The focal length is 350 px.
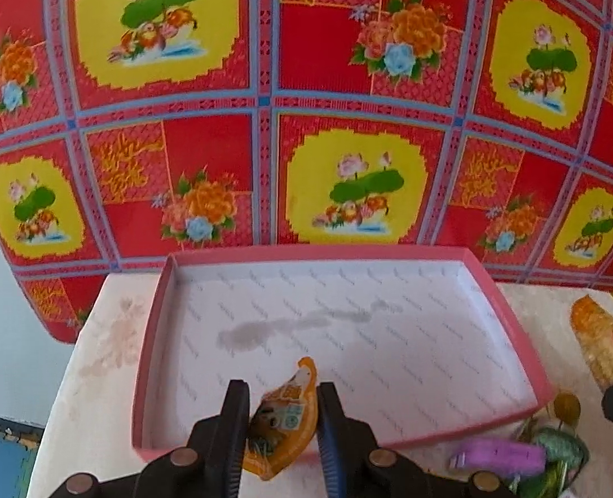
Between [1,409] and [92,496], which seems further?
[1,409]

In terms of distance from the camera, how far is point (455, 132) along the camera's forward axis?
9.75 inches

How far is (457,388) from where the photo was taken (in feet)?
0.74

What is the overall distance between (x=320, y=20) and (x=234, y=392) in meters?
0.22

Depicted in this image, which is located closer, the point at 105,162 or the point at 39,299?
the point at 105,162

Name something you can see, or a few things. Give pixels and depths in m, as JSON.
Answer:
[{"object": "table", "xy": [89, 368], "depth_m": 0.208}, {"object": "small orange snack pouch", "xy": [284, 421], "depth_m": 0.099}, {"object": "purple packet", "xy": [501, 456], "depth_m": 0.141}, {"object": "pink tray", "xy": [512, 328], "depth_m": 0.246}]

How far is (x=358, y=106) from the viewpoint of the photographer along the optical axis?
0.23 metres

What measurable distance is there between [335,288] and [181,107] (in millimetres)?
195

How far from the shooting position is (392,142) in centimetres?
25.2

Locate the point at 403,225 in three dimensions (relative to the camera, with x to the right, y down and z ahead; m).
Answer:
(0.086, -0.023, 0.299)

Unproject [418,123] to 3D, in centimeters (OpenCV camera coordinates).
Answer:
(8.6, -9.7, 24.3)

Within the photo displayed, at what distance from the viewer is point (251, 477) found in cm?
16.7

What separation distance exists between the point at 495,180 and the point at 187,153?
259mm

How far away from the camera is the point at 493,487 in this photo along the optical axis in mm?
58

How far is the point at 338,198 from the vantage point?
28.0cm

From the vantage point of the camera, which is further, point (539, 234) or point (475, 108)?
point (539, 234)

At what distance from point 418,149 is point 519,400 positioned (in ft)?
0.70

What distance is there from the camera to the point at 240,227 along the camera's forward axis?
288 millimetres
